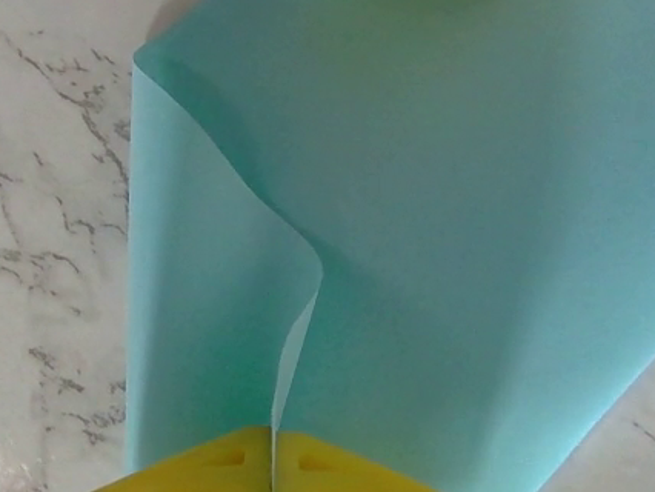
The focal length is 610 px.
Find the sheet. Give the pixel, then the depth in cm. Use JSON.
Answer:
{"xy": [469, 209], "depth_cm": 9.9}

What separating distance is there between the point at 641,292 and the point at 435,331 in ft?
0.102

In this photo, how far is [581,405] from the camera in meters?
0.095

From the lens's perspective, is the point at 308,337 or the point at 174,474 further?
the point at 308,337

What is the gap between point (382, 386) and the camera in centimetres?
9.6

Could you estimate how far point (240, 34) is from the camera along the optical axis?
0.109 meters

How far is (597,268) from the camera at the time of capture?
0.097 meters

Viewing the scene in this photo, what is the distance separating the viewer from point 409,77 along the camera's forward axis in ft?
0.341

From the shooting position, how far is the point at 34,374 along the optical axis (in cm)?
10.3

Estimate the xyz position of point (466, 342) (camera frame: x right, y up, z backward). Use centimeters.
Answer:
(2.1, -1.5, -9.6)

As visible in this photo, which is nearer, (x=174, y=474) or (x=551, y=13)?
(x=174, y=474)

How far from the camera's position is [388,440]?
0.312 feet

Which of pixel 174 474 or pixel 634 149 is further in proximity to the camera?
pixel 634 149

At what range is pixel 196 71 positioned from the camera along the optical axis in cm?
10.9

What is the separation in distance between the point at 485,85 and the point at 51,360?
8.8 cm

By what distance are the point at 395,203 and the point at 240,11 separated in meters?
0.047

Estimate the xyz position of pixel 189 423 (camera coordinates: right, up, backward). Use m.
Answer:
(-0.022, -0.029, -0.097)

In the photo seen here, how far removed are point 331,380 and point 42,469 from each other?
5.2 centimetres
